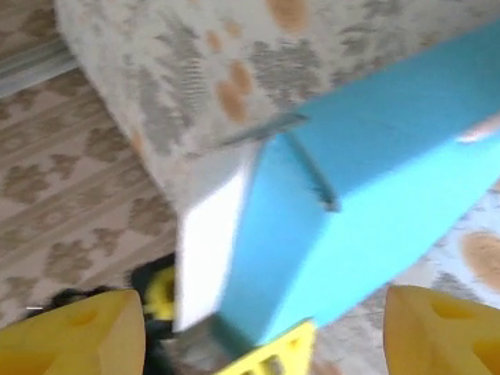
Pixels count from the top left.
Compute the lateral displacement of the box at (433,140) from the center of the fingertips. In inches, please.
1.8 inches to the right, roughly.

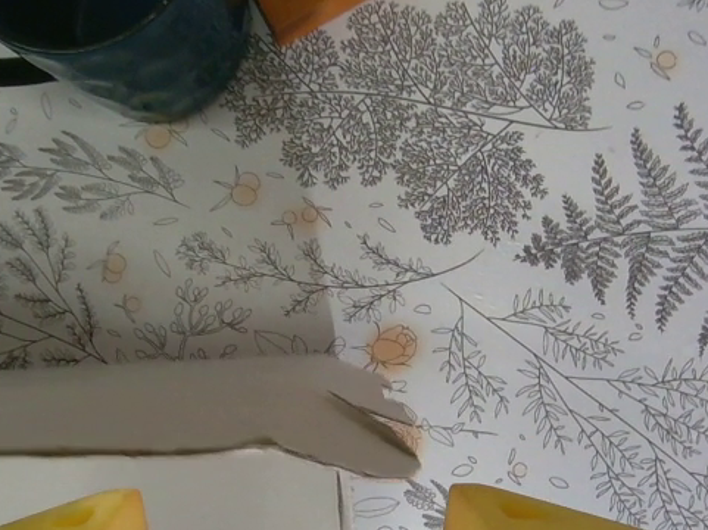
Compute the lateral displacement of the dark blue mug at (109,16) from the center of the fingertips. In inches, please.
3.1 inches to the left, roughly.

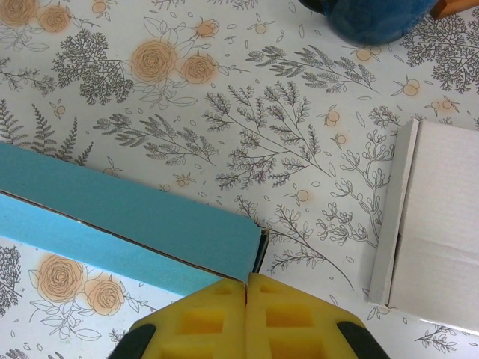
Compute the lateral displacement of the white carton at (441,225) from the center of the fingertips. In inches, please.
5.1 inches to the right, roughly.

